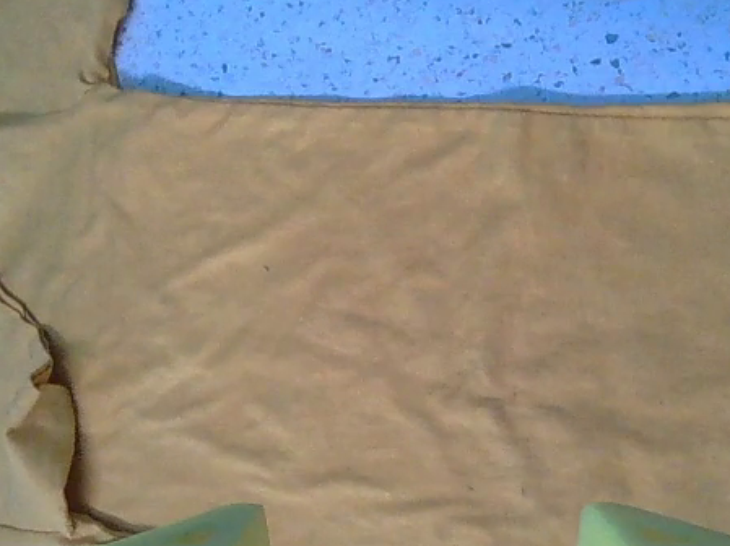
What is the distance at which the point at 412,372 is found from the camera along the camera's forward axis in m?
0.256

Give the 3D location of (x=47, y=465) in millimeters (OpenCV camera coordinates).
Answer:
(-165, 101, 339)

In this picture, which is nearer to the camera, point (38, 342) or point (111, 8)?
point (111, 8)

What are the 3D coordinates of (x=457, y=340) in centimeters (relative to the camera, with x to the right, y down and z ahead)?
(3.6, 2.6, 24.6)

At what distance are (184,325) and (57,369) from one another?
3.86 inches

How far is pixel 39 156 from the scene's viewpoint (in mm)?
359

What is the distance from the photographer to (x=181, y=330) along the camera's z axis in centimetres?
31.3

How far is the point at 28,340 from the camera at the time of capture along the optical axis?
366mm

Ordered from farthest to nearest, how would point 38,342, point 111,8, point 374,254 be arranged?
point 38,342 → point 111,8 → point 374,254

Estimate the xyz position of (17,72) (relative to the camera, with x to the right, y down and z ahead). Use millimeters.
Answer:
(-190, -110, 366)

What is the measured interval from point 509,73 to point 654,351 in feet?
0.372

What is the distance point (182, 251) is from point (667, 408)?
22.3 cm

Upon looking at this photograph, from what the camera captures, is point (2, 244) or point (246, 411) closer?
point (246, 411)

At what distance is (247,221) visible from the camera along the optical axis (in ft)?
0.961

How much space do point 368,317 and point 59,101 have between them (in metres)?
0.213

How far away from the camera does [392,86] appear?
0.847ft

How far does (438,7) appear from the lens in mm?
248

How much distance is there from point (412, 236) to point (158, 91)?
152mm

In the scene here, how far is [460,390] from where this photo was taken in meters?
0.246

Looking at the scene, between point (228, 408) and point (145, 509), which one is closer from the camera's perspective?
point (228, 408)

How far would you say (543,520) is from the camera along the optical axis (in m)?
0.231

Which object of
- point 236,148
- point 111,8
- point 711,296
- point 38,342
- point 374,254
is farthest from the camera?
point 38,342

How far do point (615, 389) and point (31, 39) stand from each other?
346 mm
